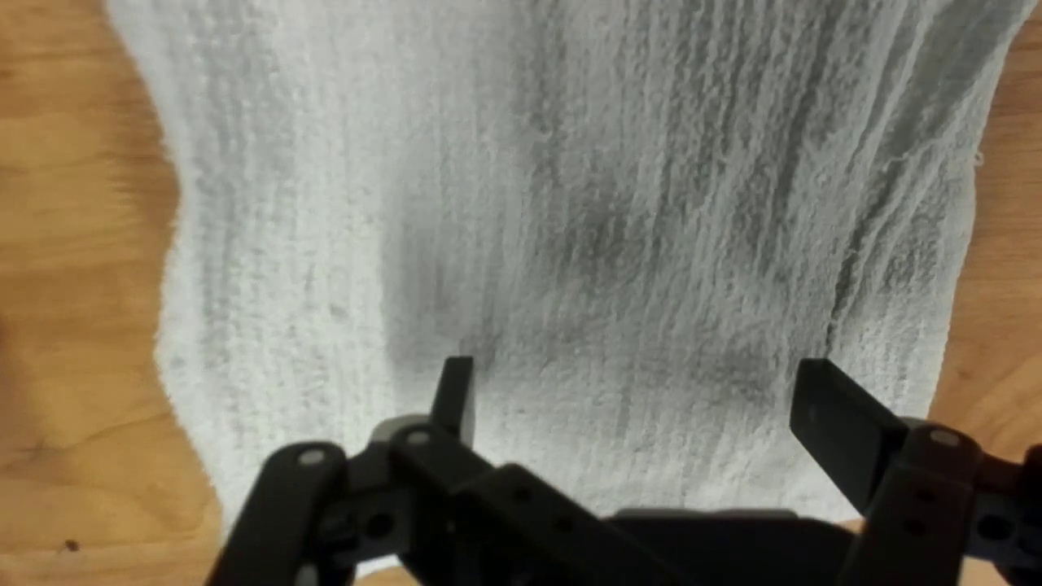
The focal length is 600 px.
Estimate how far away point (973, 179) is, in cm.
16.1
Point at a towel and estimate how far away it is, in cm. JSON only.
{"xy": [623, 196], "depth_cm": 16.1}
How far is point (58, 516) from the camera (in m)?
0.219
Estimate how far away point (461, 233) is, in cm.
16.5
